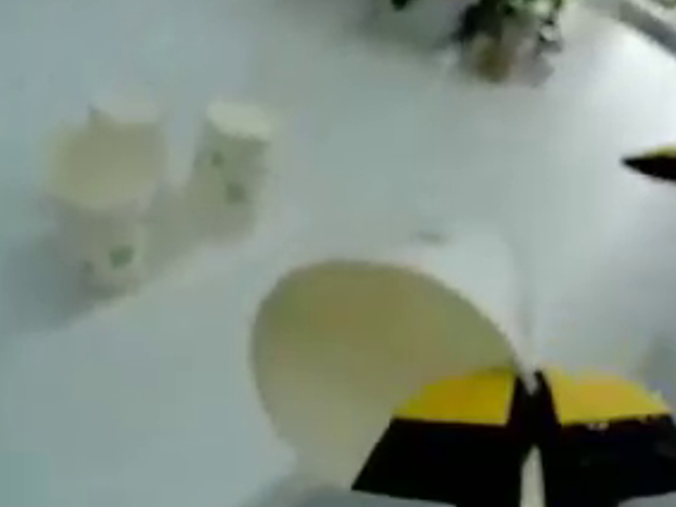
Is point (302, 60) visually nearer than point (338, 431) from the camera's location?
No

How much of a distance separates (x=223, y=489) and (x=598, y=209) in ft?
1.664

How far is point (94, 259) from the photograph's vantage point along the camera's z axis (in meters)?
0.294

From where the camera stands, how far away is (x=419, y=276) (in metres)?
0.110

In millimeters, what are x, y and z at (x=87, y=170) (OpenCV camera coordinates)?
(-153, -38, 274)

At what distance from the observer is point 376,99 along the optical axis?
58.2cm

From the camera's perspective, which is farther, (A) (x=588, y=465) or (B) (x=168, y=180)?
(B) (x=168, y=180)

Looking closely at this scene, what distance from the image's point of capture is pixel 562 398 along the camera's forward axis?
0.091 m

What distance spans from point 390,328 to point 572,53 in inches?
43.68

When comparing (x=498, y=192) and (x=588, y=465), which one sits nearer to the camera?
(x=588, y=465)

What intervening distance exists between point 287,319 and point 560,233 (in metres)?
0.437

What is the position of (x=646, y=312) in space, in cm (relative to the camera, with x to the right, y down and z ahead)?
(29.1, 6.8, 42.8)

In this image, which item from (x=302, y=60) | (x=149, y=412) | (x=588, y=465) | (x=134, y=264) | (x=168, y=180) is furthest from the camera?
(x=302, y=60)

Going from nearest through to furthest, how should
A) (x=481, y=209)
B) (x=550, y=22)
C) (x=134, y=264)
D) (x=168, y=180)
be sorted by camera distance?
(x=134, y=264), (x=168, y=180), (x=481, y=209), (x=550, y=22)

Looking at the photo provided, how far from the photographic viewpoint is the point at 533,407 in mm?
104

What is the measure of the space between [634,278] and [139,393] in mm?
462

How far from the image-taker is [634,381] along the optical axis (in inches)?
14.30

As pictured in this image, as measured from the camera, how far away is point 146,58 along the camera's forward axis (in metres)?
0.506

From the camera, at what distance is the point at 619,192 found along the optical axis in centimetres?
58.4

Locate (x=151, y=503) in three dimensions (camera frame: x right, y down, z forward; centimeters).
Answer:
(-11.0, 13.4, 23.7)

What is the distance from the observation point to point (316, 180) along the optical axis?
1.482 ft

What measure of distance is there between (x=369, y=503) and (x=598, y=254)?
48.6 centimetres

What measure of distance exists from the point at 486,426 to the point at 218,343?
0.256 metres
